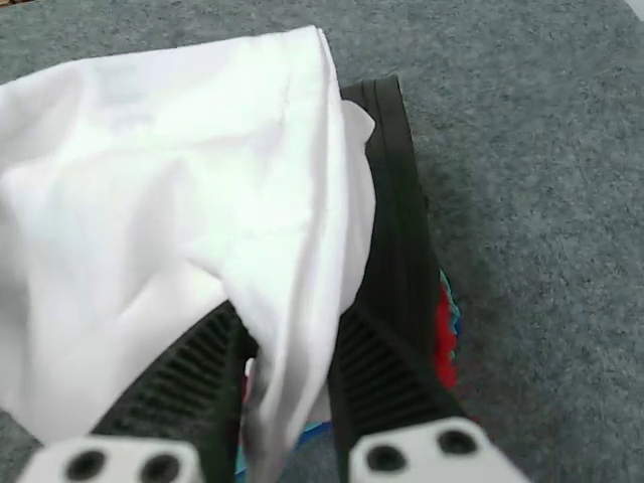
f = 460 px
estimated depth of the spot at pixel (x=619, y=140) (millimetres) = 332
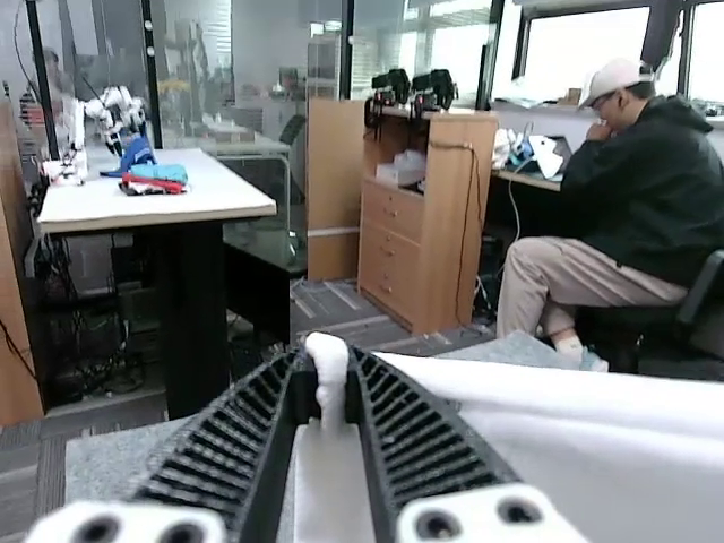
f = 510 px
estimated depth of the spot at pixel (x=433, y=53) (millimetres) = 2496
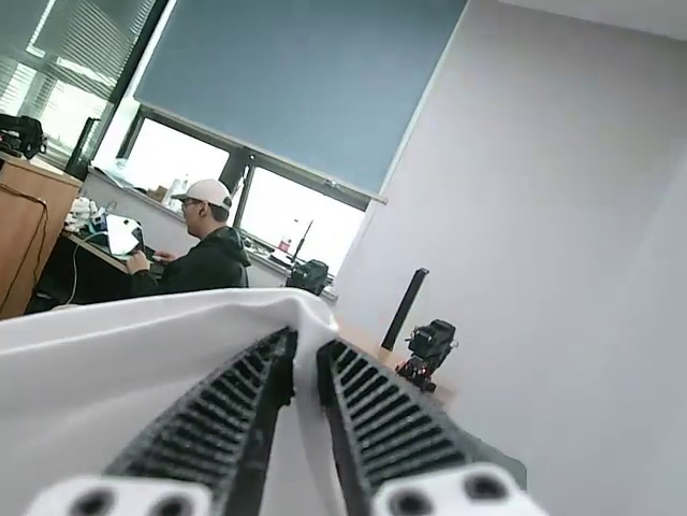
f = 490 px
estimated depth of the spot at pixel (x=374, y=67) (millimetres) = 2226
